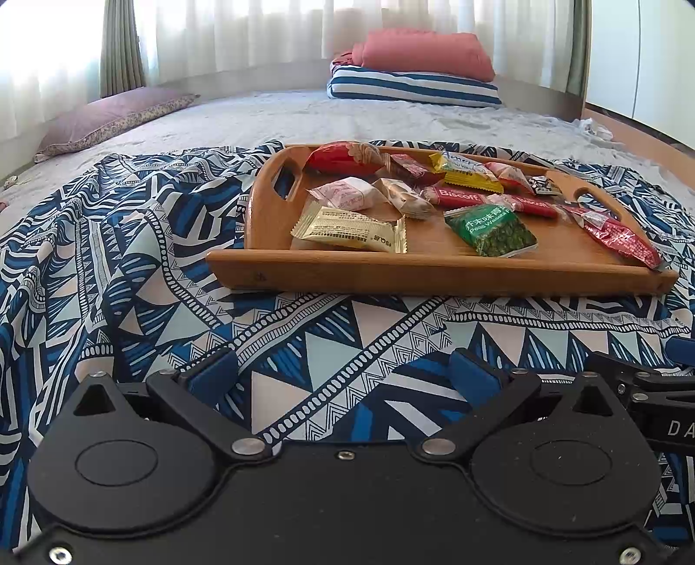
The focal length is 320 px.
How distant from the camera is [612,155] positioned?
65.2 centimetres

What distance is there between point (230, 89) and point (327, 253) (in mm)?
1496

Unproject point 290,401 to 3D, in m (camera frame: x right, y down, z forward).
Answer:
(-0.024, 0.055, 0.132)

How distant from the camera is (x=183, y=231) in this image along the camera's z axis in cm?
21.6

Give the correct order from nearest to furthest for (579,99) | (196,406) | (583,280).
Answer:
(196,406) → (583,280) → (579,99)

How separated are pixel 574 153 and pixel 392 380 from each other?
77.6cm

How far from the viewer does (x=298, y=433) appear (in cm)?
11.9

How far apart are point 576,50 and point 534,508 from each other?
1.970m

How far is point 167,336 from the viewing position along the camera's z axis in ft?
0.508

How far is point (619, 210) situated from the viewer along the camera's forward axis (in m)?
0.247

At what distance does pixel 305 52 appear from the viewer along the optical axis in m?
1.201

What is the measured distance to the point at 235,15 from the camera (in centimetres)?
105.7

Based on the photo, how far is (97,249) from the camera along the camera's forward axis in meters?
0.228

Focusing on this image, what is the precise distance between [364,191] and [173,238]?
15.0 cm

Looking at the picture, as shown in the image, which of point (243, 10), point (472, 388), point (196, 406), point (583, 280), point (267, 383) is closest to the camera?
point (196, 406)

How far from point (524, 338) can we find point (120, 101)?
144.9cm

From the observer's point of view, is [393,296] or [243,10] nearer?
[393,296]

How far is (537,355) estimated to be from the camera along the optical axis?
0.498 feet

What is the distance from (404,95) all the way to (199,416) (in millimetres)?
1145

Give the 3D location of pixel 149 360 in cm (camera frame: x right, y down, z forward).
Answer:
(-10.1, 4.4, 14.0)

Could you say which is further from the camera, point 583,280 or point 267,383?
point 583,280

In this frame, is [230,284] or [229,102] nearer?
[230,284]

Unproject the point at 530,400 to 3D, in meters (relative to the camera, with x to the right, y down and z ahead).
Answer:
(0.052, 0.036, 0.076)
